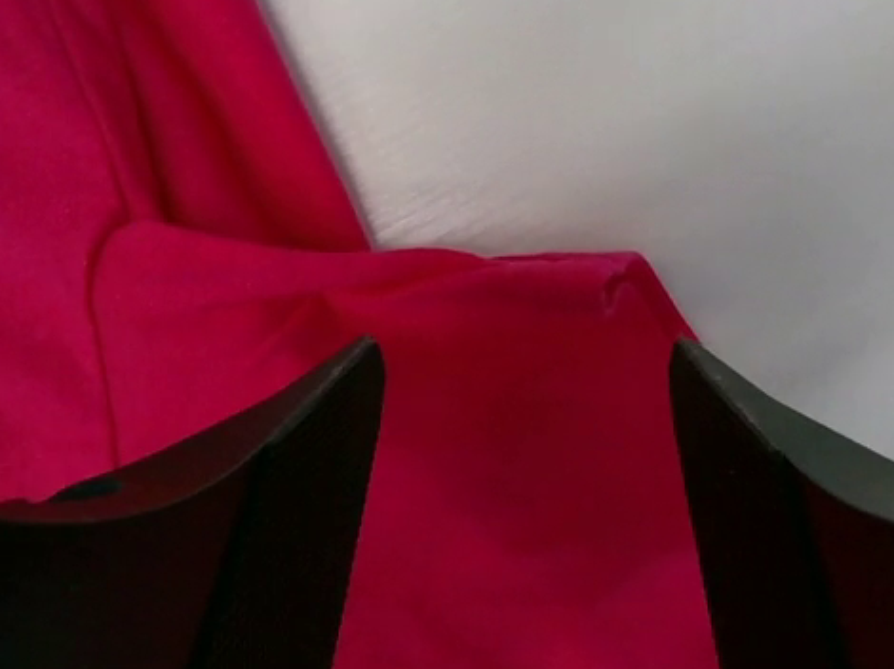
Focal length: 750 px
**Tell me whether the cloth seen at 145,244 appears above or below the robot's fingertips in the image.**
Above

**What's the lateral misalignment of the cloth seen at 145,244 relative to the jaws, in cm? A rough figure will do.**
Left: 9 cm

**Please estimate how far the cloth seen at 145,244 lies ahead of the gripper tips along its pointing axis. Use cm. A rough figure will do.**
Approx. 4 cm

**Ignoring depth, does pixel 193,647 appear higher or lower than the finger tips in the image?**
Lower

